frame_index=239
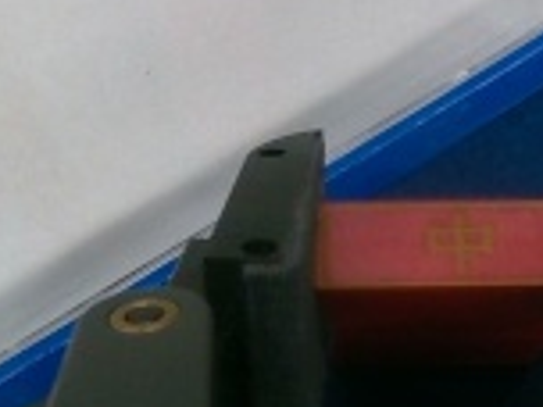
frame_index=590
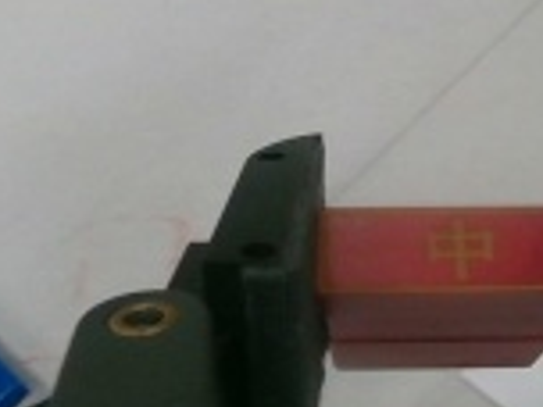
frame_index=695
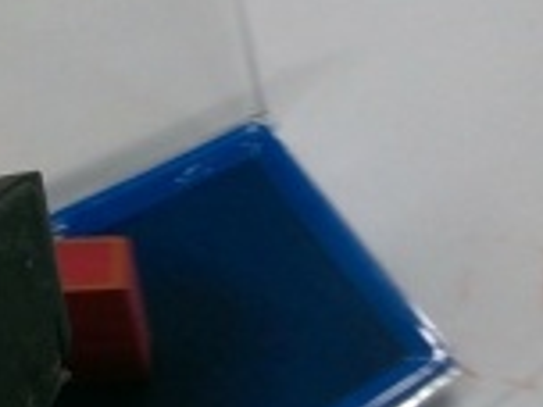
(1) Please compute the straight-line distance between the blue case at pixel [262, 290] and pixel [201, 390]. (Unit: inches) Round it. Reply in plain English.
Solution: Close to 1 inch.
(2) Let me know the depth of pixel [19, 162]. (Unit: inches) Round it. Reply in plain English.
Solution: Around 9 inches.
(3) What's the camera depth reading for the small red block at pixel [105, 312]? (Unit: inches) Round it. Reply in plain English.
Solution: Estimated at 6 inches.
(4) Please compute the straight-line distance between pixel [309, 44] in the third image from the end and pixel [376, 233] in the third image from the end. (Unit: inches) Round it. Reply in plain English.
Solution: My estimate is 3 inches.
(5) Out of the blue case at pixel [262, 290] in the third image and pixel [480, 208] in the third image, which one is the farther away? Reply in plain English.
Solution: Pixel [480, 208] in the third image is more distant.
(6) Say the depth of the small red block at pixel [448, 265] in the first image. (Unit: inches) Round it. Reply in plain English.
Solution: I'd estimate 4 inches.
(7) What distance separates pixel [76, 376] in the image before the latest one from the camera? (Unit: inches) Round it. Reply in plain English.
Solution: About 3 inches.
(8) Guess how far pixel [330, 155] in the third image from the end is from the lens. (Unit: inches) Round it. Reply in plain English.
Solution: About 6 inches from the camera.
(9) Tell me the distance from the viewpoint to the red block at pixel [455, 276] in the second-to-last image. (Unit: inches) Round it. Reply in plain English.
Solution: 4 inches.
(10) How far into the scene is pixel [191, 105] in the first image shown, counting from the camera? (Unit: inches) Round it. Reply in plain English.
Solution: About 6 inches from the camera.
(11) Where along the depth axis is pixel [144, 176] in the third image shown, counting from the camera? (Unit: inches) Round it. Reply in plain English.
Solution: The camera is 8 inches from pixel [144, 176] in the third image shown.
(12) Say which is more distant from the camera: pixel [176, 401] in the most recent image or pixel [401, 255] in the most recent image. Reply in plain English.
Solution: That's pixel [401, 255] in the most recent image.
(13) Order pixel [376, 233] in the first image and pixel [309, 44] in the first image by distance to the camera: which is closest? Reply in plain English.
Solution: Pixel [376, 233] in the first image.
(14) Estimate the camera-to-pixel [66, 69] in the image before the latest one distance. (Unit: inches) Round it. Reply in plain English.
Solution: Approximately 9 inches.
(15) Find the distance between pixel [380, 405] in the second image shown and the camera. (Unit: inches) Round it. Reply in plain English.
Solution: I'd estimate 7 inches.
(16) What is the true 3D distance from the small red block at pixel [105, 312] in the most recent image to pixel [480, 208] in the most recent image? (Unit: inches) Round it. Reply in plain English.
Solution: That's roughly 5 inches.
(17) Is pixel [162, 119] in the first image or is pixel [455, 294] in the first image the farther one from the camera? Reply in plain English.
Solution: Pixel [162, 119] in the first image.
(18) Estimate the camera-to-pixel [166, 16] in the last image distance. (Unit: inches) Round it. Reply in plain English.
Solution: It's 10 inches away.
